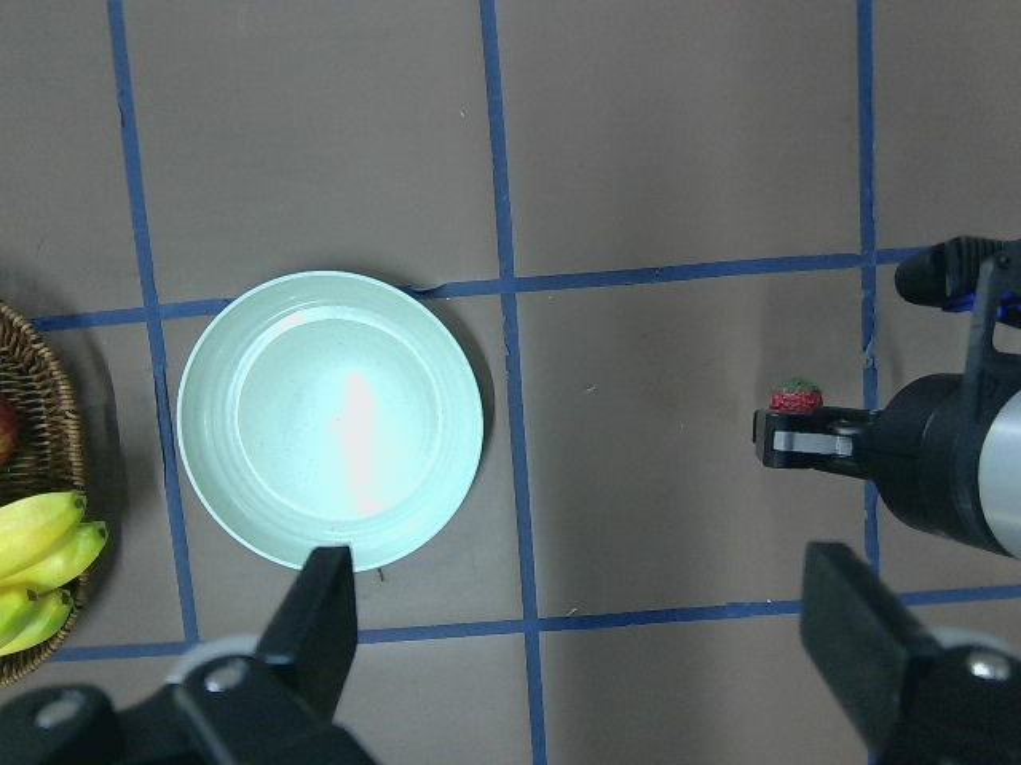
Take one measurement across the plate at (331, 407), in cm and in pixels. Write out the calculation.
Actual size ≈ 19.7 cm
Edges: (177, 412), (483, 427)
Apparent size = √((483 - 177)² + (427 - 412)²) = 306 px
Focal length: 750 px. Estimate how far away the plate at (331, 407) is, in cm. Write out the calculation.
Depth = focal length × actual size / apparent size = 750 × 19.7 / 306 = 48.3 cm
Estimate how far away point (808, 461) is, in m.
0.372
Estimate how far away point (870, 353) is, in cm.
49.9
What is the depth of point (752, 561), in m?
0.516
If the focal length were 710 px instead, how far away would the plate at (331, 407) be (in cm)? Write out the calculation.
Depth = focal length × actual size / apparent size = 710 × 19.7 / 306 = 45.7 cm
